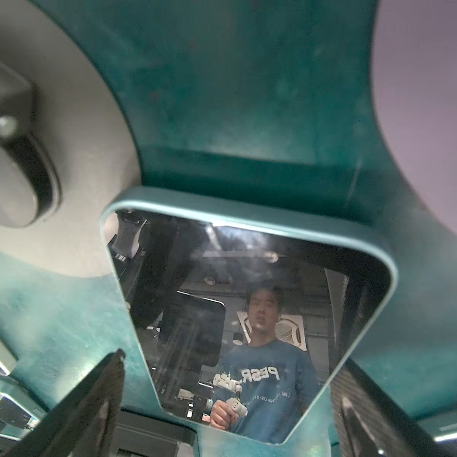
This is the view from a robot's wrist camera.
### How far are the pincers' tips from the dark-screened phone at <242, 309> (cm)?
3.3 cm.

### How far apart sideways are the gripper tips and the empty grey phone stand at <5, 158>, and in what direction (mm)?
Left by 53 mm.

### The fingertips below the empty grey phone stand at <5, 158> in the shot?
Yes.

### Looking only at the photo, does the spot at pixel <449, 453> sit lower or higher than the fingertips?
Lower.

